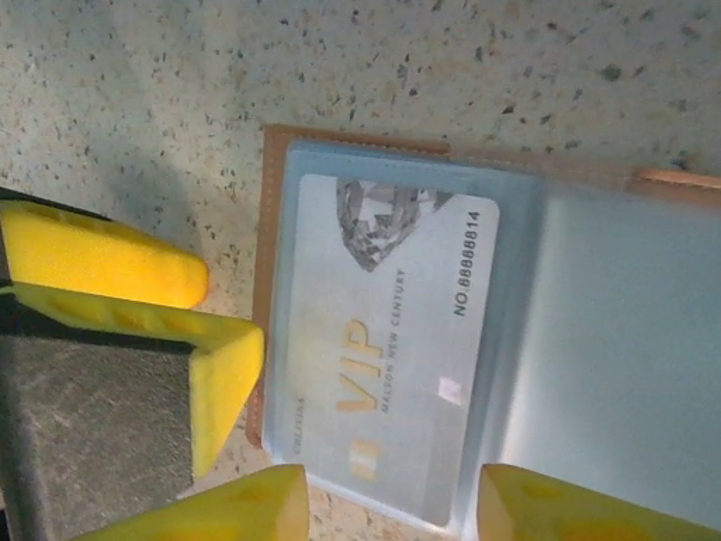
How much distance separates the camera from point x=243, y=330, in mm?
Approximately 143 mm.

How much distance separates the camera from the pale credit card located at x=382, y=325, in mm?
Approximately 143 mm.

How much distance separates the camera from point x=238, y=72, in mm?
Approximately 174 mm.

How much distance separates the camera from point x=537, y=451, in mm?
Approximately 124 mm.

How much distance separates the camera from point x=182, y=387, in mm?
Approximately 118 mm.

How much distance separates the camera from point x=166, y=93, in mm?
Approximately 193 mm.

